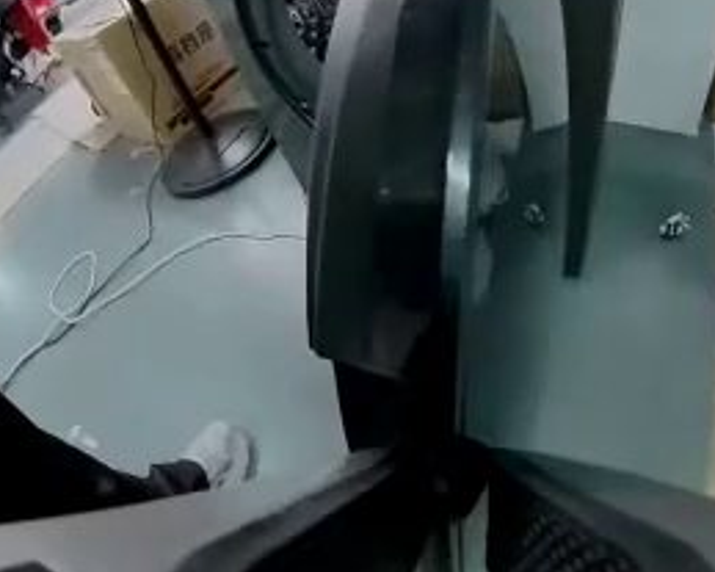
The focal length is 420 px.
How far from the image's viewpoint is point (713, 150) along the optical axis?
753mm

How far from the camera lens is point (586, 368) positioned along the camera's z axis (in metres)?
0.631

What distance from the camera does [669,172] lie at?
76.5 cm

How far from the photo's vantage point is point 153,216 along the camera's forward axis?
127.8cm

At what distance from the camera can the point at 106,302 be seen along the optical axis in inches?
44.82

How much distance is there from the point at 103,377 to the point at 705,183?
150.6cm

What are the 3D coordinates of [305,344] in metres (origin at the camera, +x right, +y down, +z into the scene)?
(-0.108, 0.118, 0.873)

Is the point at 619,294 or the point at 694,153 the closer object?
the point at 619,294

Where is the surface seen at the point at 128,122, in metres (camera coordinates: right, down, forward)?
(-0.909, -0.598, 1.518)

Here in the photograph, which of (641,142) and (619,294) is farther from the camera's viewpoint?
(641,142)

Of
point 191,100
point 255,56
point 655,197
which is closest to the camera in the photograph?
point 255,56

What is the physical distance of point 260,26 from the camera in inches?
22.53

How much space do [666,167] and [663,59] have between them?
0.258 meters

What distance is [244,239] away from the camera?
1090 mm

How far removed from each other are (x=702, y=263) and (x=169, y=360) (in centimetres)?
116.3

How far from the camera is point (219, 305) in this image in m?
0.999

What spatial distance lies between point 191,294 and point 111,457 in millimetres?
412

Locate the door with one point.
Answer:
(409,75)
